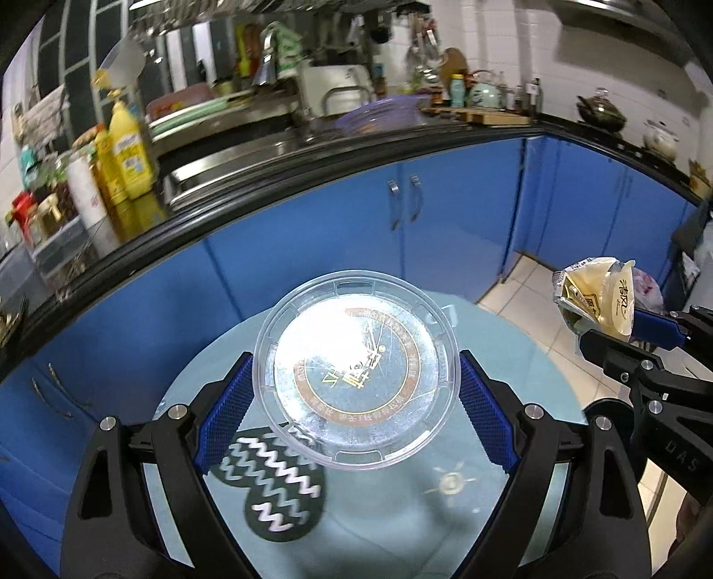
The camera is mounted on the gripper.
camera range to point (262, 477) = 8.7 inches
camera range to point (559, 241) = 45.8 inches
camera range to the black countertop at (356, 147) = 17.2 inches
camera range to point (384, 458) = 3.7 inches
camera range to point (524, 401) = 9.8 inches
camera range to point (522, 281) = 49.6 inches
